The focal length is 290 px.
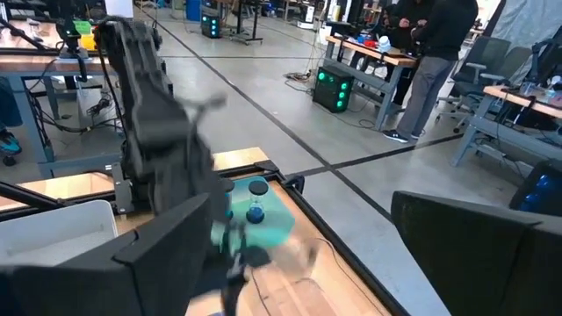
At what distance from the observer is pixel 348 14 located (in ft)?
13.29

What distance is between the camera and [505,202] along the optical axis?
250.4 cm

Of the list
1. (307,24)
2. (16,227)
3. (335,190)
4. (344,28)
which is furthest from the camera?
(307,24)

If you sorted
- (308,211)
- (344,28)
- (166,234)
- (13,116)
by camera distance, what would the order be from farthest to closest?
1. (344,28)
2. (13,116)
3. (308,211)
4. (166,234)

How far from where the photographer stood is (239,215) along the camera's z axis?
713 millimetres

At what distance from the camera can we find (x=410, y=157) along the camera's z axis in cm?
297.3

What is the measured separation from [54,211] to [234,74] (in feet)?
13.96

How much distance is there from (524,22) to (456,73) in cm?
89.3

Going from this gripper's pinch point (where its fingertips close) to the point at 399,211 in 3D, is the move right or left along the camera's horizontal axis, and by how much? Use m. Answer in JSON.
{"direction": "right", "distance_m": 0.033}

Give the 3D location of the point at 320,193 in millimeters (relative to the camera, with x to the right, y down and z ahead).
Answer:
(322, 298, 2231)

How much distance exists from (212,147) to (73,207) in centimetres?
204.4

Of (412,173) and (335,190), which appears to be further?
(412,173)

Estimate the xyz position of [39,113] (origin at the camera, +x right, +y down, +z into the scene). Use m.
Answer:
(-1.367, -0.237, 1.603)

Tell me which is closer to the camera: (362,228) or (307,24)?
(362,228)

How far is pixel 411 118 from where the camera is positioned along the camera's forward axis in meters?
3.14

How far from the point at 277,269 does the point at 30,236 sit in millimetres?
476

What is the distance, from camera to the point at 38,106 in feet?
5.23

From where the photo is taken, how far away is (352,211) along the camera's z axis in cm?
209.9

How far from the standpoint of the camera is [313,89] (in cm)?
402.2

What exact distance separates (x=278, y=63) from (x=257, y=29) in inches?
68.34

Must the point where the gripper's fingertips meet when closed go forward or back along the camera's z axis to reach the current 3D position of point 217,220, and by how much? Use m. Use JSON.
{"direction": "forward", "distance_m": 0.178}

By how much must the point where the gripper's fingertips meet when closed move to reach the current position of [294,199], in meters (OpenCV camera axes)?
(0.031, 0.105, 0.687)

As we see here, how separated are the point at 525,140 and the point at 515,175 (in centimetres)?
77.4

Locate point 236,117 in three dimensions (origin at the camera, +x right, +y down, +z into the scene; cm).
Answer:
(-48.3, -42.8, 319.4)

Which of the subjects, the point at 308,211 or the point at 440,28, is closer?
the point at 308,211

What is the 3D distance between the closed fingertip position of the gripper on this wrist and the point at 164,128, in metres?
0.27

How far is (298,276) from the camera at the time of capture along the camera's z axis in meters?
0.59
